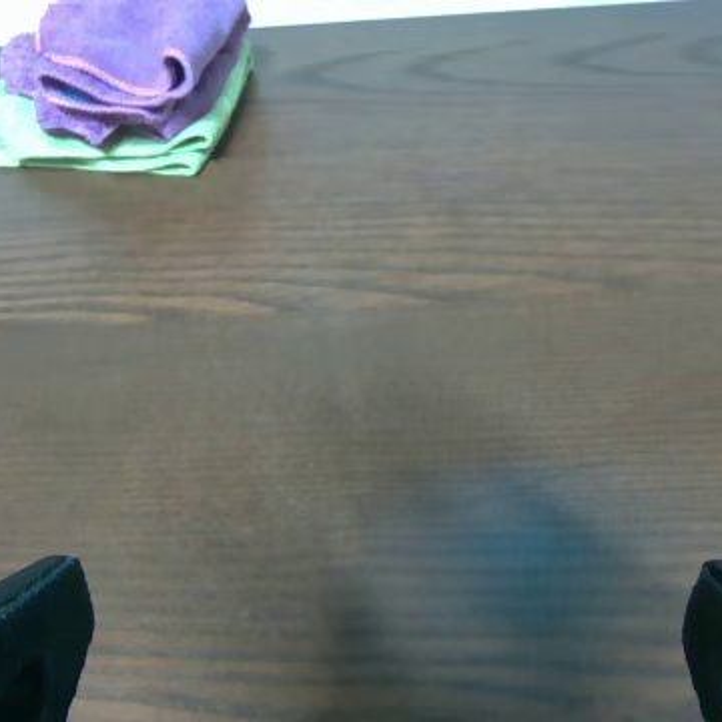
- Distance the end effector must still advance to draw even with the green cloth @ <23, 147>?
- About 348 mm
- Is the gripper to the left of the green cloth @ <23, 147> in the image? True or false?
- False
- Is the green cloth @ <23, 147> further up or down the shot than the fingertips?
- Up
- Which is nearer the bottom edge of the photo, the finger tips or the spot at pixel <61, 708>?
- The spot at pixel <61, 708>
